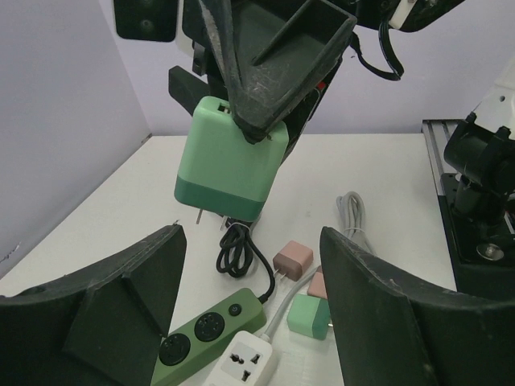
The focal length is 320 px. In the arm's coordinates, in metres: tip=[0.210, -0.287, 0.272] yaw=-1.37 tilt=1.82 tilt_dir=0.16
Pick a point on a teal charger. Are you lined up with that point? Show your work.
Teal charger: pixel (226, 176)
Going straight down, the gripper lands at: (251, 230)
Offset right in the picture ≈ -0.004 m
Offset up in the picture ≈ -0.001 m
Picture right, in the arm's axes = (cos(yaw), sin(yaw)) = (cos(-1.37), sin(-1.37)) = (0.199, -0.980)
Picture up, in the arm's axes = (-sin(yaw), cos(yaw)) = (0.980, 0.199)
Move = offset right · picture right + offset up · picture up = -0.004 · (0.199, -0.980) + (-0.001) · (0.980, 0.199) = (-0.002, 0.004) m
Target = tip + move = (0.210, -0.287) + (-0.002, 0.004) = (0.208, -0.283) m
Length of the move = √((-0.002)² + 0.004²) = 0.004 m
Lined up (within 0.02 m)? 0.004 < 0.02, so yes
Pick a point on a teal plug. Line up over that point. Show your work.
Teal plug: pixel (308, 319)
Going straight down, the gripper lands at: (251, 230)
Offset right in the picture ≈ 0.021 m
Offset up in the picture ≈ 0.094 m (measured in the arm's xy plane; from this camera angle, the point appears below the landing spot)
Picture right, in the arm's axes = (cos(yaw), sin(yaw)) = (cos(-1.37), sin(-1.37)) = (0.199, -0.980)
Picture up, in the arm's axes = (-sin(yaw), cos(yaw)) = (0.980, 0.199)
Move = offset right · picture right + offset up · picture up = 0.021 · (0.199, -0.980) + 0.094 · (0.980, 0.199) = (0.096, -0.002) m
Target = tip + move = (0.210, -0.287) + (0.096, -0.002) = (0.306, -0.289) m
Length of the move = √(0.096² + (-0.002)²) = 0.096 m
Lined up already (within 0.02 m)? 0.096 ≥ 0.02, so no
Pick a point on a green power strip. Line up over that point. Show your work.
Green power strip: pixel (201, 341)
Going straight down, the gripper lands at: (251, 230)
Offset right in the picture ≈ -0.102 m
Offset up in the picture ≈ 0.076 m (measured in the arm's xy plane; from this camera angle, the point appears below the landing spot)
Picture right, in the arm's axes = (cos(yaw), sin(yaw)) = (cos(-1.37), sin(-1.37)) = (0.199, -0.980)
Picture up, in the arm's axes = (-sin(yaw), cos(yaw)) = (0.980, 0.199)
Move = offset right · picture right + offset up · picture up = -0.102 · (0.199, -0.980) + 0.076 · (0.980, 0.199) = (0.054, 0.115) m
Target = tip + move = (0.210, -0.287) + (0.054, 0.115) = (0.264, -0.172) m
Length of the move = √(0.054² + 0.115²) = 0.127 m
Lined up already (within 0.02 m)? 0.127 ≥ 0.02, so no
